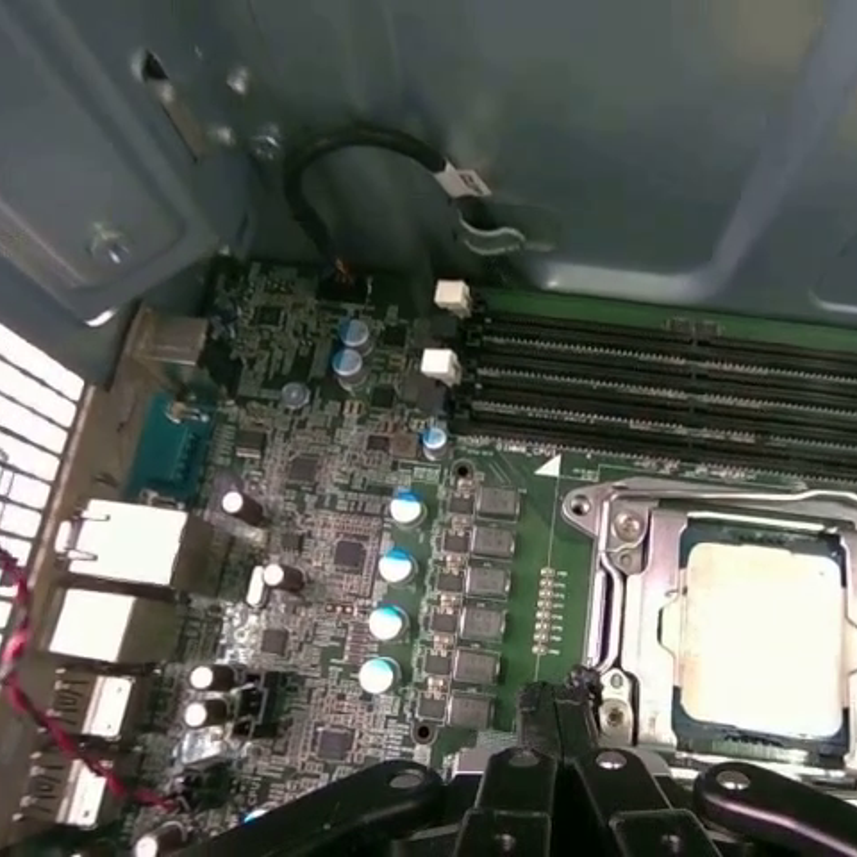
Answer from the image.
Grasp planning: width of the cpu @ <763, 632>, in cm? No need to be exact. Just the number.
4
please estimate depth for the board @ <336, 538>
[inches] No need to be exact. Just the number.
7
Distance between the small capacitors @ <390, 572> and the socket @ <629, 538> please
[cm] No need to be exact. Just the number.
6
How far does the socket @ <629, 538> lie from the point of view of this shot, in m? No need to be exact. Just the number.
0.18
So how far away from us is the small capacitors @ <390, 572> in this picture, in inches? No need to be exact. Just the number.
7
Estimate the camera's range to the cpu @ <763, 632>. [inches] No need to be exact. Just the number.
7
